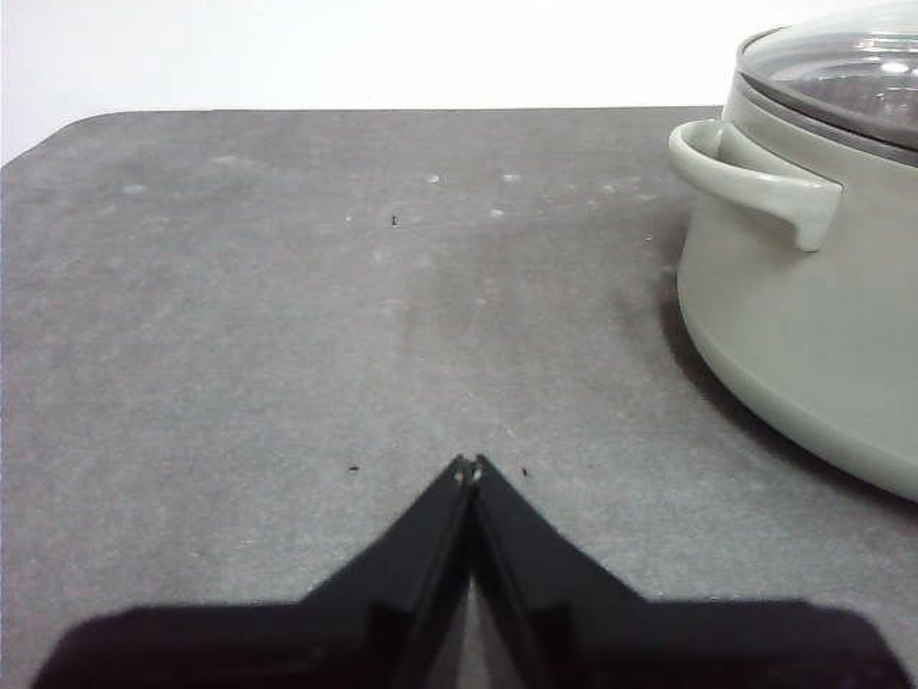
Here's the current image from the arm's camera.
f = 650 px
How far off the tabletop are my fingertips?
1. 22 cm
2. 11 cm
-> 2. 11 cm
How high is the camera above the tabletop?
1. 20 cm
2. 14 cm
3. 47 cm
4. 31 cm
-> 1. 20 cm
